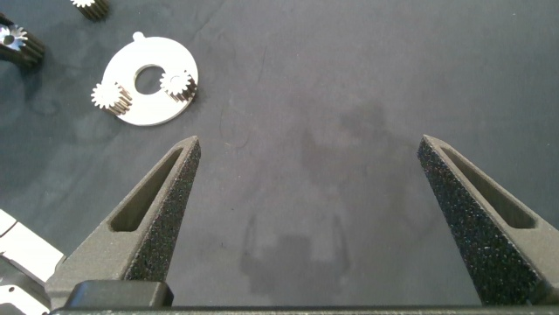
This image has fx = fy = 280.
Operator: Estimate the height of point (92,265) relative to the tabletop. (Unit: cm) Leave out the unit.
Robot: 30.3
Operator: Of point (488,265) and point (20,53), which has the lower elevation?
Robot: point (20,53)
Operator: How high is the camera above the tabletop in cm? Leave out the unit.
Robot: 37.4
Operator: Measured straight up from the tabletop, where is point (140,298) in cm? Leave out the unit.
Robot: 30.7
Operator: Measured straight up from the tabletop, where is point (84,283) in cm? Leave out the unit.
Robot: 30.6
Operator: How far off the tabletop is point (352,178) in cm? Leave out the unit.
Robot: 0.0
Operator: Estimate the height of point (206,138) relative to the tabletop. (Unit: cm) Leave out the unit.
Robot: 0.0
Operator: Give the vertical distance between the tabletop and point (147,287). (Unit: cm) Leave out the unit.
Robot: 30.6
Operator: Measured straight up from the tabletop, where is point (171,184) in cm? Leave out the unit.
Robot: 28.1
